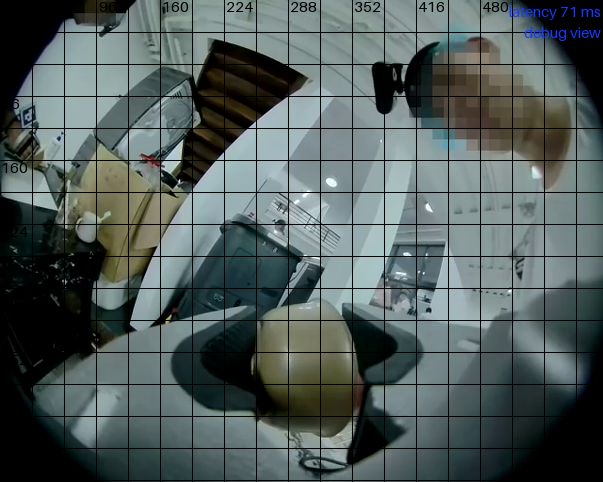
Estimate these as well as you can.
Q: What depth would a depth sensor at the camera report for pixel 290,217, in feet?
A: approx. 19.5 feet
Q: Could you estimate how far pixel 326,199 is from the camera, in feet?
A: approx. 20.1 feet
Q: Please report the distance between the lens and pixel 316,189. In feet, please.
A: approx. 19.5 feet
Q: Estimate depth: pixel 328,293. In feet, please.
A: approx. 2.3 feet
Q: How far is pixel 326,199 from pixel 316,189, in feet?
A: approx. 2.1 feet
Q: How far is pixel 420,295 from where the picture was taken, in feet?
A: approx. 14.4 feet
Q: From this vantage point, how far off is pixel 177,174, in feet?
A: approx. 6.6 feet
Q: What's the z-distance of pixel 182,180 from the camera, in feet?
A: approx. 7.1 feet
